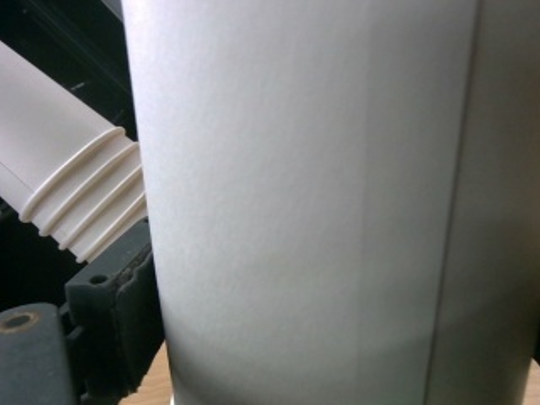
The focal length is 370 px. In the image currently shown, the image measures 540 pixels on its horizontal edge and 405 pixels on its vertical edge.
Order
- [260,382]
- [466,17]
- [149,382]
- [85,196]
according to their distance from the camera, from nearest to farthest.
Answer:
1. [466,17]
2. [260,382]
3. [85,196]
4. [149,382]

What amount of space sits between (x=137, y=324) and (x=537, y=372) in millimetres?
205

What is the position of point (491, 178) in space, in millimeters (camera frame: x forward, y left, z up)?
(48, -30, 3)

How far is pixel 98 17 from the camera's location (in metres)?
1.76

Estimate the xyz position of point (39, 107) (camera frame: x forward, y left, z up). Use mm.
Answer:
(238, 141, 59)

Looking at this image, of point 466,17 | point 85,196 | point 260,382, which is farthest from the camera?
point 85,196

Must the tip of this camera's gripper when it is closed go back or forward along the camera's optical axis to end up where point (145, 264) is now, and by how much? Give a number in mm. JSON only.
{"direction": "back", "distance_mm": 36}

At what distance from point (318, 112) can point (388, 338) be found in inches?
1.41

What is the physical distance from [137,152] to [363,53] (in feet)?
0.78

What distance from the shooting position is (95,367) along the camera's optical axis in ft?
0.23

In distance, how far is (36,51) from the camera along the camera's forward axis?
5.873 ft

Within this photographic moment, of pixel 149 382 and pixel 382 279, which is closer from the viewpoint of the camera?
pixel 382 279

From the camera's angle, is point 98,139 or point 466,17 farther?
point 98,139

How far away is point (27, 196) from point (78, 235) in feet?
0.12

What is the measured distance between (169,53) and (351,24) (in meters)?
0.03

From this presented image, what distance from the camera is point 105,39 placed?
1.78 meters

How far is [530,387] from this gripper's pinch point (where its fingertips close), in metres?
0.16

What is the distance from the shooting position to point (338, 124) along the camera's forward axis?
0.05 meters

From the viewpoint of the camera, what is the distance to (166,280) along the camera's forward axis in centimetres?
6.8

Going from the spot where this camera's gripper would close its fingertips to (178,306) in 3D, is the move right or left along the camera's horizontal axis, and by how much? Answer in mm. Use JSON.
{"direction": "left", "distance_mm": 35}

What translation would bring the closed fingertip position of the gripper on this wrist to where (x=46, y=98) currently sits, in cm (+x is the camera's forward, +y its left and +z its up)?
(13.1, 15.8, 7.2)

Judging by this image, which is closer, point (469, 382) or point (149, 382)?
point (469, 382)

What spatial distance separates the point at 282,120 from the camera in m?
0.05

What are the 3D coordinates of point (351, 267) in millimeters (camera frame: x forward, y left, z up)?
(52, -12, -9)

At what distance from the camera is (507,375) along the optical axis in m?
0.06

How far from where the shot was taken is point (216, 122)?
0.168ft
